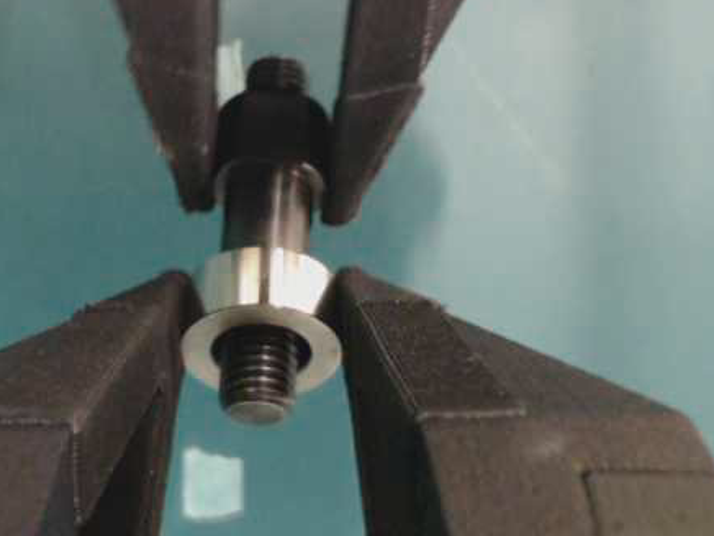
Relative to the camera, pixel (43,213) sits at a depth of 0.216 m.
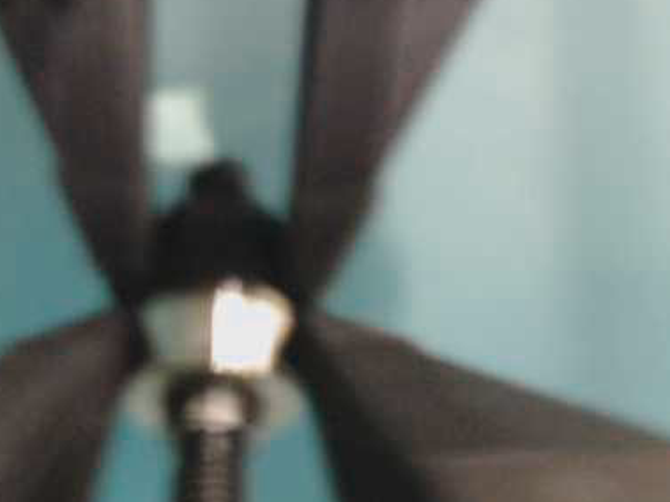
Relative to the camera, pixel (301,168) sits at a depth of 0.125 m.
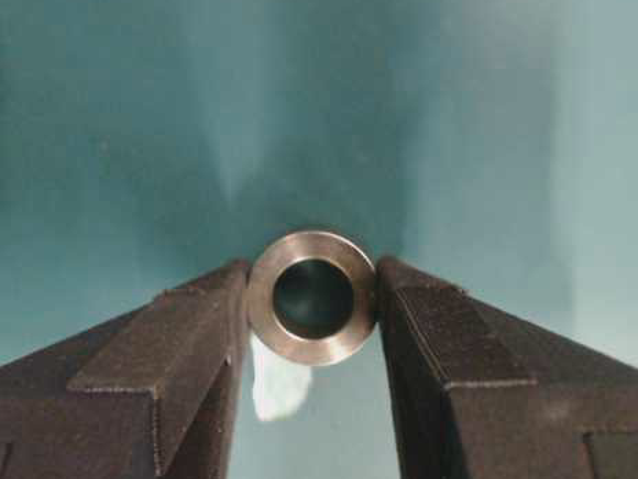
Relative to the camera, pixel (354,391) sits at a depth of 0.176 m.
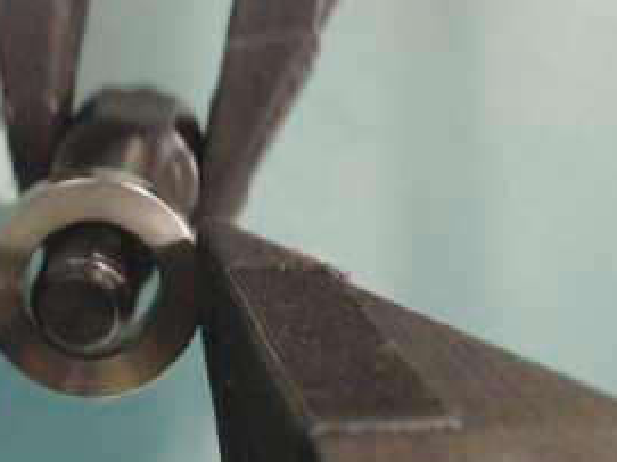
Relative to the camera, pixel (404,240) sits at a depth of 0.272 m.
